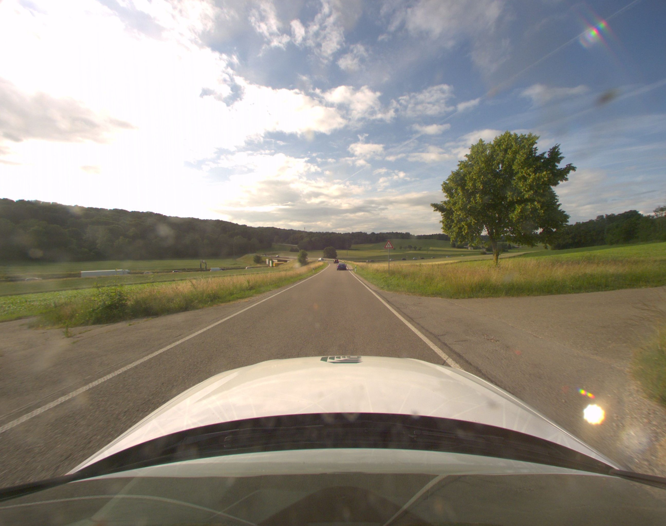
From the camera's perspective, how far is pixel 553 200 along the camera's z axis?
1664cm

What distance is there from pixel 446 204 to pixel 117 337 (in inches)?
776

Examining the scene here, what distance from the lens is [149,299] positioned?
9.94 meters

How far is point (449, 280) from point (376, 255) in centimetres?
1101

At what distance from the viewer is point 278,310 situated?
833 cm

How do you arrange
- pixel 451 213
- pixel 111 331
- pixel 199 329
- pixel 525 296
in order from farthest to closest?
pixel 451 213
pixel 525 296
pixel 111 331
pixel 199 329

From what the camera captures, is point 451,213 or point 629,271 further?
point 451,213

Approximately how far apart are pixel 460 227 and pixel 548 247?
223 inches

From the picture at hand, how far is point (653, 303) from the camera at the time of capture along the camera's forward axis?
13.0 ft

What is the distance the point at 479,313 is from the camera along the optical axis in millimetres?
7302

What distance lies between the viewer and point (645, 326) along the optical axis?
3646mm

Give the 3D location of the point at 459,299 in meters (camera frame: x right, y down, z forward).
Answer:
(4.81, 1.48, 9.89)

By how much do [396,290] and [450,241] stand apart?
350 inches

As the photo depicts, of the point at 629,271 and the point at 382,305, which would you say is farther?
the point at 629,271

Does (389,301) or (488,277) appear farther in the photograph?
(488,277)

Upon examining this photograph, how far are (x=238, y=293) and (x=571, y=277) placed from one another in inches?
586

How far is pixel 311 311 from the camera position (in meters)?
7.94

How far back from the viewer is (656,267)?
10.5 meters

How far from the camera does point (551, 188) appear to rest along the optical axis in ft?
51.5

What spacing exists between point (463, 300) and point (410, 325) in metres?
4.79

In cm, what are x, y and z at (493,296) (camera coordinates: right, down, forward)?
(605, 133, 967)

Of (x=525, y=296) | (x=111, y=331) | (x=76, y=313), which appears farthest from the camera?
(x=76, y=313)

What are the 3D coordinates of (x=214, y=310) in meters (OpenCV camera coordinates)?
(-4.35, 1.70, 8.80)
